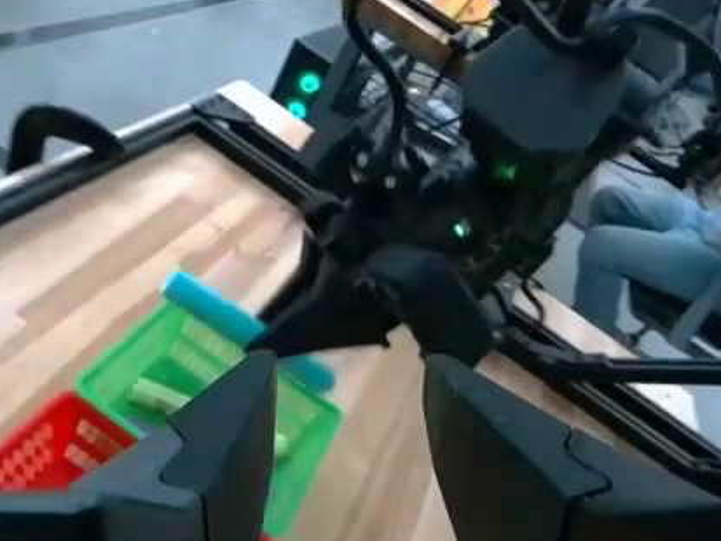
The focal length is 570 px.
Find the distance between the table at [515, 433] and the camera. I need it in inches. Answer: 3.0 inches
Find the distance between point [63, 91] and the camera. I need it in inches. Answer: 78.0 inches
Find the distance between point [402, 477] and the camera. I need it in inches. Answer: 18.3 inches
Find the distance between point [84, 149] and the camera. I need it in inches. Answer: 20.5 inches
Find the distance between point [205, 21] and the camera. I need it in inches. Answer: 115.6 inches
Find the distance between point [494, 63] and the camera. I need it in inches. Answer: 10.0 inches
